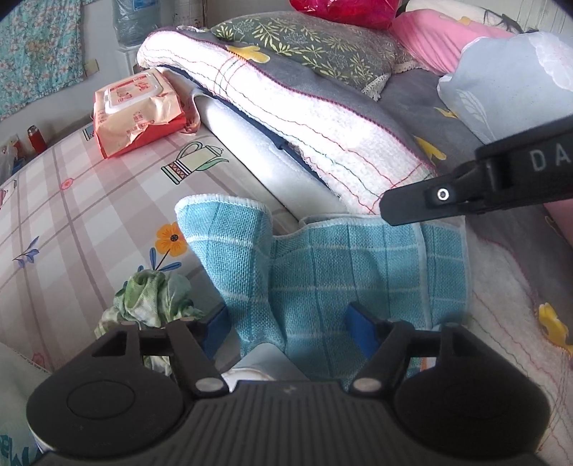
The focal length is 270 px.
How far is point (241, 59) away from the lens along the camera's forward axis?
250mm

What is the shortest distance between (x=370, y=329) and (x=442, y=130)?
33.5 cm

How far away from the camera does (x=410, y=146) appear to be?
0.197 meters

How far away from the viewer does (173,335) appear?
8.6 centimetres

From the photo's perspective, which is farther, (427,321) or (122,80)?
(122,80)

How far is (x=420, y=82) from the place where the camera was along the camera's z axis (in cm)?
43.3

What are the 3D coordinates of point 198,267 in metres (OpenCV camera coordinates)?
(-0.072, 0.019, 0.204)

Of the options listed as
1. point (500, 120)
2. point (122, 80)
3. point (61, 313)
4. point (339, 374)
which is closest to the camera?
point (339, 374)

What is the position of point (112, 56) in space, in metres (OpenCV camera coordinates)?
(-1.051, -1.112, 1.042)

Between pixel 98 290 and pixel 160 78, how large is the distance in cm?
29.5

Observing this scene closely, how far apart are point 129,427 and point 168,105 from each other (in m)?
0.318

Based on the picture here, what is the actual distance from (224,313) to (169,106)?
0.848ft

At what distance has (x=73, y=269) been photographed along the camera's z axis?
191mm

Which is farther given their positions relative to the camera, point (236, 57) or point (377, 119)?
point (236, 57)

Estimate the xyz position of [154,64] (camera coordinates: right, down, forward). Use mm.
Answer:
(-237, -316, 354)

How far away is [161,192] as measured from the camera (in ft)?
0.801

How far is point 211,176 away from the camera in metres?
0.256

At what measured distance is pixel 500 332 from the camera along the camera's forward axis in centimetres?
14.4

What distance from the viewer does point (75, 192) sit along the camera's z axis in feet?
0.792

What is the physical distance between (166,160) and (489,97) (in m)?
0.420

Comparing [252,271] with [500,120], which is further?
[500,120]

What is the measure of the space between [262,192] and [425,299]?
0.565 feet

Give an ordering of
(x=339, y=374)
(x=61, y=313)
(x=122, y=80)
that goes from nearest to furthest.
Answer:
(x=339, y=374) < (x=61, y=313) < (x=122, y=80)
